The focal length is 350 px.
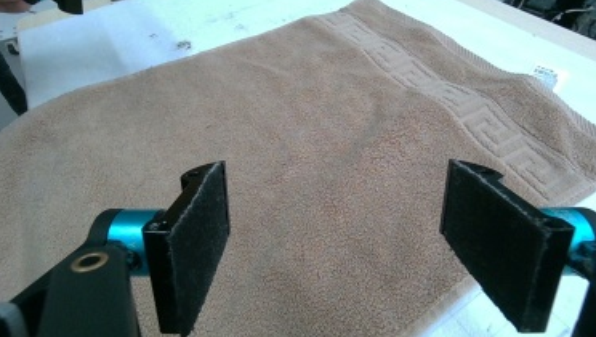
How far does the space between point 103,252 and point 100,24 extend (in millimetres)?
492

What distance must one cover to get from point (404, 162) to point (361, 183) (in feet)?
0.134

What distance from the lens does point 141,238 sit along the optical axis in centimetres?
7.3

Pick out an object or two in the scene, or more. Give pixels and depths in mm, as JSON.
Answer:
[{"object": "towel", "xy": [321, 140], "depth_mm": 293}]

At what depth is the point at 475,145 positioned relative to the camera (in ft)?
0.918

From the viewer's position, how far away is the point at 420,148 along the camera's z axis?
281 mm

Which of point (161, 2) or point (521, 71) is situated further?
point (161, 2)

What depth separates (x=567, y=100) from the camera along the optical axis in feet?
1.021

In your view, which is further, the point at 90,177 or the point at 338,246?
the point at 90,177

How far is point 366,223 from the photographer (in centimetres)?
23.8

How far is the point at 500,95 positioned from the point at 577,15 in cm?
152.4

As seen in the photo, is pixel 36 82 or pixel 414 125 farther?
pixel 36 82

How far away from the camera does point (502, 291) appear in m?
0.080

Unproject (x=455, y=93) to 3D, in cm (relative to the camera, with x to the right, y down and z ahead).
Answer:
(14.7, -6.9, 32.2)

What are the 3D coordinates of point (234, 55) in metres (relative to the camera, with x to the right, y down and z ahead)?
(-0.070, -0.126, 0.388)

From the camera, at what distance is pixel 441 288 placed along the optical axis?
206 mm

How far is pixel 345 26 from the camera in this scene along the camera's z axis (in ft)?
1.370

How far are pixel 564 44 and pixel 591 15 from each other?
1377 mm
